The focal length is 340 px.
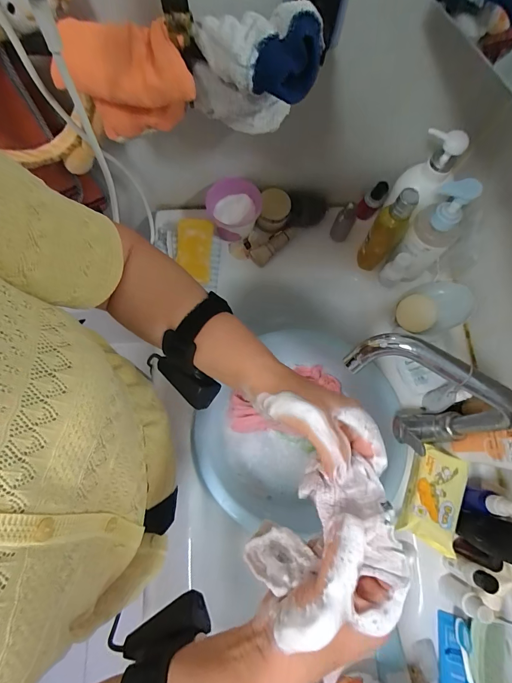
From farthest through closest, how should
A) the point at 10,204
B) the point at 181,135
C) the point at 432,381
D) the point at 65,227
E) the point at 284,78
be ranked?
the point at 432,381 > the point at 181,135 > the point at 284,78 > the point at 65,227 > the point at 10,204

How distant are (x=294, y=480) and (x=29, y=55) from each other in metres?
0.618

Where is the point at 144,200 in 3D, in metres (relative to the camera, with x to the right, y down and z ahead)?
(-0.183, -0.229, 0.559)

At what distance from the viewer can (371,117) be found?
1.562ft

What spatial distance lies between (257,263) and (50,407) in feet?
1.447

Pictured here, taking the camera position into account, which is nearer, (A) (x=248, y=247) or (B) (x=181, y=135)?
(B) (x=181, y=135)

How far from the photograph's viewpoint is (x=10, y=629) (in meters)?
0.183

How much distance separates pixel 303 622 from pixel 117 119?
0.478 meters

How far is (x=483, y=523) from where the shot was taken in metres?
0.443

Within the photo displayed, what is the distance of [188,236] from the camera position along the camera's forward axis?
563 mm

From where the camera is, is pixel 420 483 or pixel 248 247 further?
pixel 248 247

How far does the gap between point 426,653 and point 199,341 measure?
50.7cm

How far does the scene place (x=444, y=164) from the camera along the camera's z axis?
1.539 feet

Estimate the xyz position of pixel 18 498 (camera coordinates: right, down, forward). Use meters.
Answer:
(-0.142, 0.094, 0.200)

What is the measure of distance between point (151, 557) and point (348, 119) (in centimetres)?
60.6

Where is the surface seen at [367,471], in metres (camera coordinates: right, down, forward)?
(0.086, 0.101, 0.263)

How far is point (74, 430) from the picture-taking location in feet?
0.759

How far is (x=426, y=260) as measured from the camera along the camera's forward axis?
0.530 m

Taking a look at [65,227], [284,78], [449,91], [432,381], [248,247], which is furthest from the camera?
[248,247]

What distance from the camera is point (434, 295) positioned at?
1.792 ft

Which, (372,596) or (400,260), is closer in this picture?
(372,596)

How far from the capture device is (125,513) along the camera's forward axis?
0.982ft

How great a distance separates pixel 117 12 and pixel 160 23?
67 mm
